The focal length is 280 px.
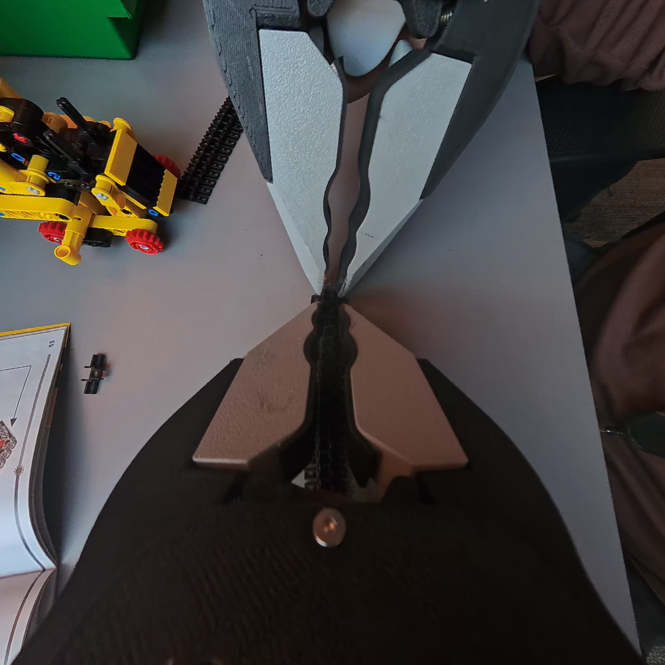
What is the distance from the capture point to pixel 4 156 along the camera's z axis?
0.415 feet

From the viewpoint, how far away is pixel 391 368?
9.1 cm

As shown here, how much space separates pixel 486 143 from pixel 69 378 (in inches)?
11.36

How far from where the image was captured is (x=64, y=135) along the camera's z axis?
0.13m

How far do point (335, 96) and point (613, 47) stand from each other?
0.823 ft

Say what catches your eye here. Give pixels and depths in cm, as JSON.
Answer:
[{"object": "single small black track link", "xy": [95, 374], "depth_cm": 15.0}, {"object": "open instruction booklet", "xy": [25, 432], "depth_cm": 13.2}, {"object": "smooth pale-grey table", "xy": [180, 287], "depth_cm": 16.2}, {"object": "green box", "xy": [72, 28], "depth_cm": 18.0}]

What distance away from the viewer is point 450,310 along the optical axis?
16.0cm

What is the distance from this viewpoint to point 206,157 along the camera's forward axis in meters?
0.18

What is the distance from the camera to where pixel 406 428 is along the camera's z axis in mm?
72

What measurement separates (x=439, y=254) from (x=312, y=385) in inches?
4.94

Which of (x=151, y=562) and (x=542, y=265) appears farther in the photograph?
(x=542, y=265)

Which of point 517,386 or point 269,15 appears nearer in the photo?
point 269,15

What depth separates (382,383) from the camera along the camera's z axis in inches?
3.36

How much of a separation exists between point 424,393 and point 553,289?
0.452 feet

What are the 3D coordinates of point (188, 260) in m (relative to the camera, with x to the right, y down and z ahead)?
(-0.086, -0.043, 0.166)

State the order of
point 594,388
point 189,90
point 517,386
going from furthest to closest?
point 594,388
point 189,90
point 517,386

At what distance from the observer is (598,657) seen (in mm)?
39

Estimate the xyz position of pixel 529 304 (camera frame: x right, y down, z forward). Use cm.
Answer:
(11.4, -1.6, 16.1)
